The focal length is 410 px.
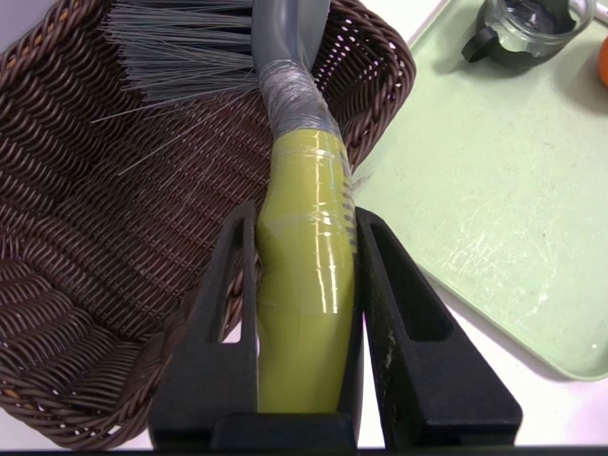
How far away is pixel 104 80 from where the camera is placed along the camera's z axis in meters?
0.278

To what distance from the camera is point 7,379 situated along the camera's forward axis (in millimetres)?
188

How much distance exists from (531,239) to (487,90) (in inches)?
5.28

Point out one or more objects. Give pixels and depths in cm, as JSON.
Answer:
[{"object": "grey-bristled brush", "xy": [306, 253], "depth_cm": 10.4}]

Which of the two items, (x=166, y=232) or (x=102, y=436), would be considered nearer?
(x=102, y=436)

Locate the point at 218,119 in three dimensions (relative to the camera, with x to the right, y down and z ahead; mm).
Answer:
(-70, -88, 329)

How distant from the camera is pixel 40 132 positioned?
0.839 ft

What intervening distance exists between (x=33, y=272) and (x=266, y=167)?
19.1 cm

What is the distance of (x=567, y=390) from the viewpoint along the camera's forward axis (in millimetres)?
313

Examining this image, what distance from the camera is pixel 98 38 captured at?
25.6cm

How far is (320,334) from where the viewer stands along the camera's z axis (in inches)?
3.88

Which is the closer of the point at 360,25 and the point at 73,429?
the point at 73,429

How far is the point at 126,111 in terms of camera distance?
31.0 centimetres

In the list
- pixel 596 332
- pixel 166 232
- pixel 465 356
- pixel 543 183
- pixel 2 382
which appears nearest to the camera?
pixel 465 356

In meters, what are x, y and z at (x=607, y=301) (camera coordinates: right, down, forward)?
(0.232, 0.056, 0.329)

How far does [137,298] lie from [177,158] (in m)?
0.112

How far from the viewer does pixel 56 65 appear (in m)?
0.241

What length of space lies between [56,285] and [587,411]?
1.308ft
